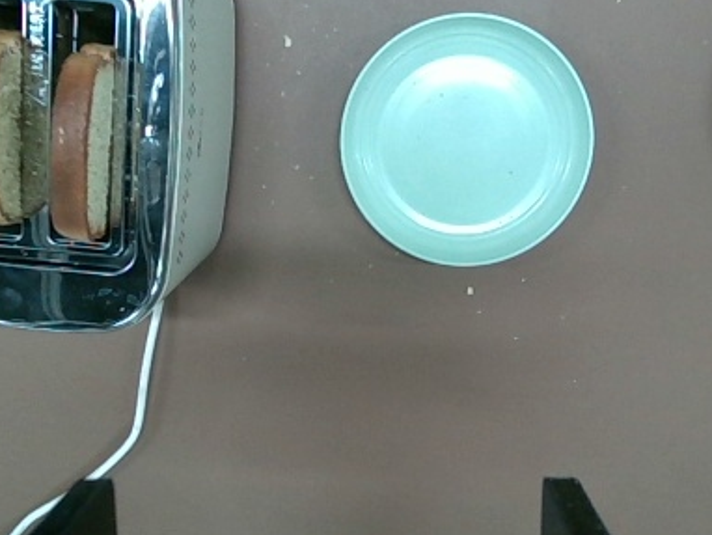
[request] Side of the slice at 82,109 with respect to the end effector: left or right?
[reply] left
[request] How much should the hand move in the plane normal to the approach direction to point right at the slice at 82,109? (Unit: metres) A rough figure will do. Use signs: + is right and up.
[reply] [-0.14, +0.10]
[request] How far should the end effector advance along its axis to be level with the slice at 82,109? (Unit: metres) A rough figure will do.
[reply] 0.21
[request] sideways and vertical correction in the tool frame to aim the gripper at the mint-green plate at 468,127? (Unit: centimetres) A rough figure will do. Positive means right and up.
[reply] [+8, +10]
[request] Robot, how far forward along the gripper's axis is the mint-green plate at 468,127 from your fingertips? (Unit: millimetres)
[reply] 426
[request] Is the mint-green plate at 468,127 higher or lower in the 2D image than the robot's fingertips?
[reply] higher
